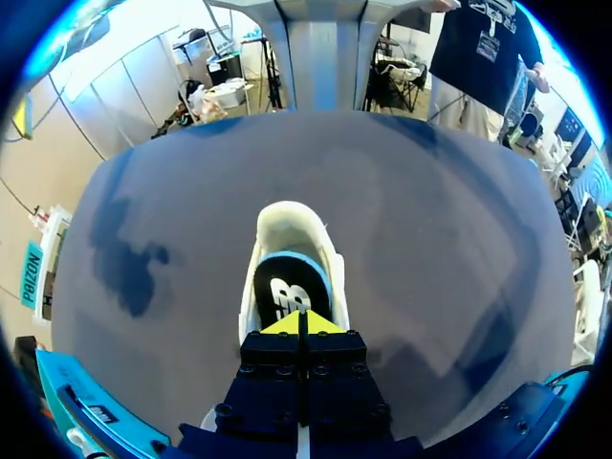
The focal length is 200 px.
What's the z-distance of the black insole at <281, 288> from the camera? Somewhere near 13.8 cm.
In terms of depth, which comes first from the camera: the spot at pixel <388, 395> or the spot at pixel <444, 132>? Closer: the spot at pixel <388, 395>
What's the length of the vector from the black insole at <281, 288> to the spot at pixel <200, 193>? 25.2 cm
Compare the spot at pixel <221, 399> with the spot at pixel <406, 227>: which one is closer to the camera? It looks like the spot at pixel <221, 399> is nearer.
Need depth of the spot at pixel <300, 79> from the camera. That's 56.8 cm.
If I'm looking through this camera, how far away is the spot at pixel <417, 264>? 22.7 cm or so.
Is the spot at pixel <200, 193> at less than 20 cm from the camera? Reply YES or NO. NO.
